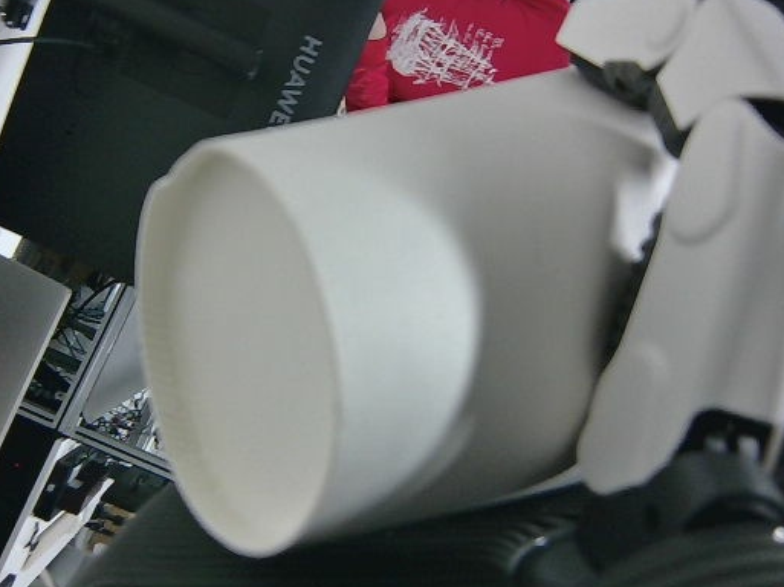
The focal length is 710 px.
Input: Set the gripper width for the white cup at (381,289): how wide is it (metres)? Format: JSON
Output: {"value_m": 0.07}
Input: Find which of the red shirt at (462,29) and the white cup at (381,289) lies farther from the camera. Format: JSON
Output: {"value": "red shirt"}
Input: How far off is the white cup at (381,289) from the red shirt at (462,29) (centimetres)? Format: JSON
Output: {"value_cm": 151}
